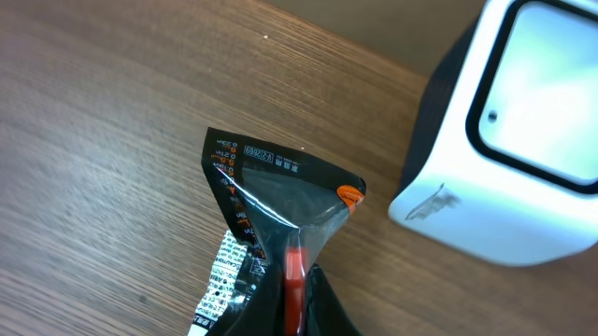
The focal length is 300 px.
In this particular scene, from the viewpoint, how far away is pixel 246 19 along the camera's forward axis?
23.3 cm

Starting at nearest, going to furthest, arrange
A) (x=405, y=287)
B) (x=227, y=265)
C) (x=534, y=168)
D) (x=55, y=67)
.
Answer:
(x=227, y=265) < (x=534, y=168) < (x=405, y=287) < (x=55, y=67)

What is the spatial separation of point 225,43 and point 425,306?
217mm

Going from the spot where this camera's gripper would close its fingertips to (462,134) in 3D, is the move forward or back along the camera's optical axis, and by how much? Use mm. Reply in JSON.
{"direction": "forward", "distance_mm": 43}

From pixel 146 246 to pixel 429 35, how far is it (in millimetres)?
232

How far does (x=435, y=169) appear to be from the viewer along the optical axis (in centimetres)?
14.0

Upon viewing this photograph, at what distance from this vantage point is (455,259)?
0.183 metres

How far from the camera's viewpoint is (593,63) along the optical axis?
14.0 cm

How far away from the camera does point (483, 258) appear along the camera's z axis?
7.15 inches

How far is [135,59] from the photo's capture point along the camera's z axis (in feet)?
0.678

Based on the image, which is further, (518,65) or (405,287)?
(405,287)

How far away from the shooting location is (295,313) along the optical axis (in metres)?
0.081

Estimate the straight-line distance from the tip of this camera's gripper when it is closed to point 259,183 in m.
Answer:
0.032

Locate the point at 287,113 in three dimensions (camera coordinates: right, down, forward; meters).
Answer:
(-0.006, -0.037, 0.206)

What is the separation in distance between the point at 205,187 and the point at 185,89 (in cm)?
7.1

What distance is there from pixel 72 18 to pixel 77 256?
0.168 meters

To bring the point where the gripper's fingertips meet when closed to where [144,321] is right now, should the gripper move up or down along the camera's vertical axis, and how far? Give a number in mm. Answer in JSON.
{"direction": "down", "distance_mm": 42}

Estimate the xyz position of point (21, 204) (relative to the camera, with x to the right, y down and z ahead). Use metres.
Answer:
(-0.149, 0.020, 0.163)

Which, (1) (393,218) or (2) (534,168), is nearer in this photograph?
(2) (534,168)

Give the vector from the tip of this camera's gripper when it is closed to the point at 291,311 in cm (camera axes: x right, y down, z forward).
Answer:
(-0.1, 0.4, -1.4)

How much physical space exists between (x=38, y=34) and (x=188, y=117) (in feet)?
0.396

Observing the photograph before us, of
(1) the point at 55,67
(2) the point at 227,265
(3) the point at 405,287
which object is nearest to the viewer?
(2) the point at 227,265

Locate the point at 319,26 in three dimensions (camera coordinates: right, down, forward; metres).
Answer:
(0.018, -0.112, 0.240)

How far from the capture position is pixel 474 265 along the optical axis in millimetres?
183

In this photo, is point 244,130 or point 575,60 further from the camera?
point 244,130

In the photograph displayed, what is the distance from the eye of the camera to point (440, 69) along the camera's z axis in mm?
193

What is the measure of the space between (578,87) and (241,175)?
6.26 inches
